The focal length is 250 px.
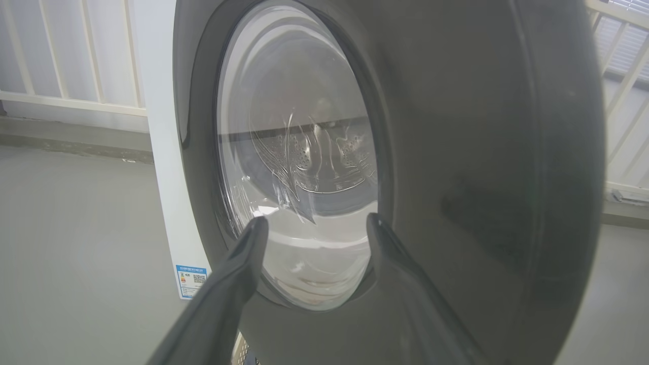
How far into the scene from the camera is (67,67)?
1.03 m

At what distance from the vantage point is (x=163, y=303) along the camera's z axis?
0.59 meters

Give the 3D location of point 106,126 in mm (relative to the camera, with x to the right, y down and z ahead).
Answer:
(-1105, -256, 1235)

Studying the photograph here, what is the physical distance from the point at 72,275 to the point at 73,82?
0.94 metres

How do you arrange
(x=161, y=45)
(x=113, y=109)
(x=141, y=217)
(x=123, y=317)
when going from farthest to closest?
(x=113, y=109) > (x=141, y=217) > (x=123, y=317) > (x=161, y=45)

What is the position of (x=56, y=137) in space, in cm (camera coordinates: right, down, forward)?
(-127.8, -19.2, 113.1)

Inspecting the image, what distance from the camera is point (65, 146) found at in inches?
44.84

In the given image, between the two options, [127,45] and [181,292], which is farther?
[127,45]

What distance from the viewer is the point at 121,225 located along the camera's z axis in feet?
2.66

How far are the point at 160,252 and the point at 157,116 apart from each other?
0.52 m

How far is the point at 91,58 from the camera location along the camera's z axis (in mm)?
1015

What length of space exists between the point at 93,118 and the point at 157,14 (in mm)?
1288

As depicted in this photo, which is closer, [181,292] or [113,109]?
[181,292]

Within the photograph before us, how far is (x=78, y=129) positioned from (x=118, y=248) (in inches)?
36.20

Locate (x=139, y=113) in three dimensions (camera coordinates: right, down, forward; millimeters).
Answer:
(-866, -297, 1150)

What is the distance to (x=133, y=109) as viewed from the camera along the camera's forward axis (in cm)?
113.7

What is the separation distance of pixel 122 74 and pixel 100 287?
0.92 meters

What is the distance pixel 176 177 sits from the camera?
1.427 ft

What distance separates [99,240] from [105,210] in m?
0.17

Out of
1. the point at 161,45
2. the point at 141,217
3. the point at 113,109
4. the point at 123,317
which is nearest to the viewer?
the point at 161,45

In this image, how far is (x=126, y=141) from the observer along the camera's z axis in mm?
1247

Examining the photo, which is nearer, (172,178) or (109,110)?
(172,178)

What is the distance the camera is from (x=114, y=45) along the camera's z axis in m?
1.00
